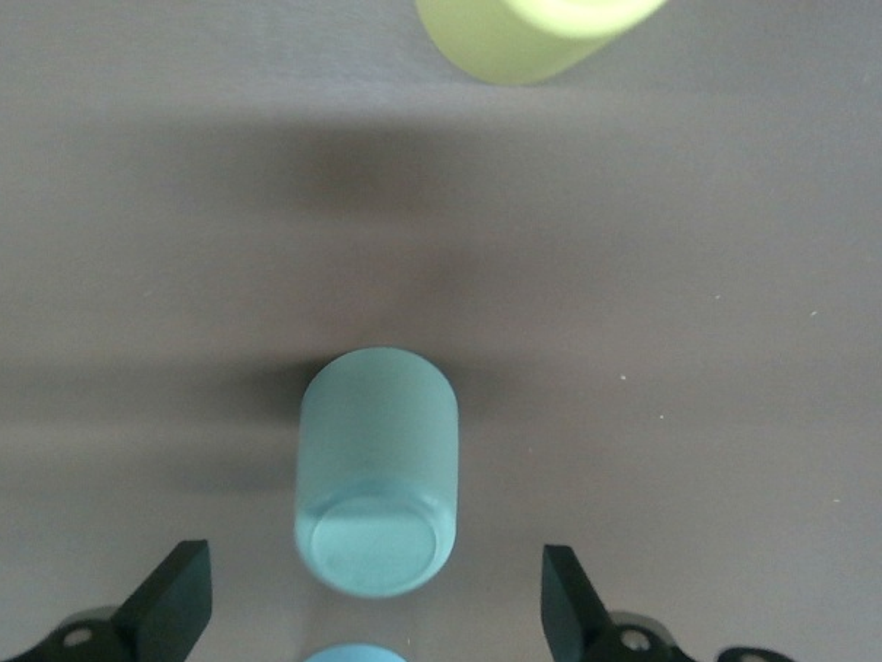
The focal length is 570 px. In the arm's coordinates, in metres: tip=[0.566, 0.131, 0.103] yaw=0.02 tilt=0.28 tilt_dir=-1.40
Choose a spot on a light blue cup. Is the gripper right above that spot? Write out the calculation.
Light blue cup: at (378, 423)
Where the gripper would land: (382, 506)
Offset right in the image ≈ -0.002 m
Offset up in the image ≈ 0.012 m
Image right, in the arm's axes = (cos(yaw), sin(yaw)) = (cos(0.02), sin(0.02)) = (1.000, 0.020)
Image up, in the arm's axes = (-sin(yaw), cos(yaw)) = (-0.020, 1.000)
Move = offset right × image right + offset up × image up = -0.002 × (1.000, 0.020) + 0.012 × (-0.020, 1.000) = (-0.002, 0.012) m
Target = tip + move = (0.566, 0.131) + (-0.002, 0.012) = (0.564, 0.143) m
Distance to move = √((-0.002)² + 0.012²) = 0.012 m
Lined up (within 0.02 m)? 0.012 < 0.02, so yes
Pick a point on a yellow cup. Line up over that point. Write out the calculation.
Yellow cup: at (508, 43)
Where the gripper would land: (382, 506)
Offset right in the image ≈ 0.040 m
Offset up in the image ≈ 0.137 m
Image right, in the arm's axes = (cos(yaw), sin(yaw)) = (cos(0.02), sin(0.02)) = (1.000, 0.020)
Image up, in the arm's axes = (-sin(yaw), cos(yaw)) = (-0.020, 1.000)
Move = offset right × image right + offset up × image up = 0.040 × (1.000, 0.020) + 0.137 × (-0.020, 1.000) = (0.037, 0.138) m
Target = tip + move = (0.566, 0.131) + (0.037, 0.138) = (0.603, 0.269) m
Distance to move = √(0.037² + 0.138²) = 0.143 m
Lined up to begin with (within 0.02 m)? 0.143 ≥ 0.02, so no
